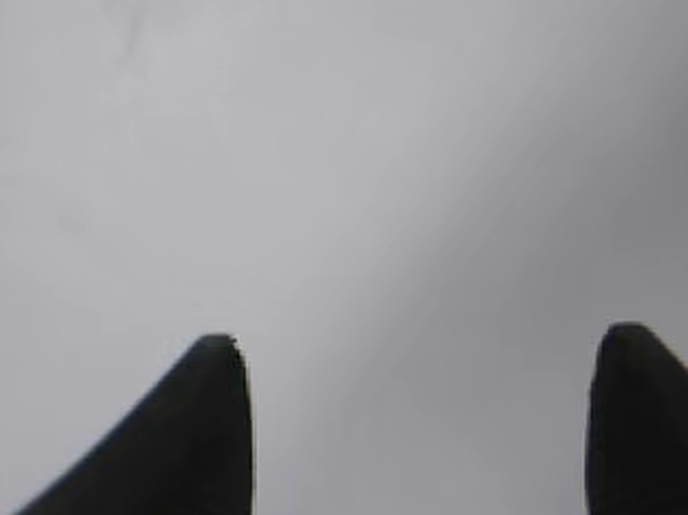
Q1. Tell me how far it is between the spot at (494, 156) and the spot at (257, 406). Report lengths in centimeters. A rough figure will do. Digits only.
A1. 10

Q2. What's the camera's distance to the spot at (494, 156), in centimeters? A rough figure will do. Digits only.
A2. 28

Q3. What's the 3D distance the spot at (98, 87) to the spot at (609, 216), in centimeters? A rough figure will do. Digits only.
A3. 14

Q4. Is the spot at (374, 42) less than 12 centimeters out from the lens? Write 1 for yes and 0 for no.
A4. 0

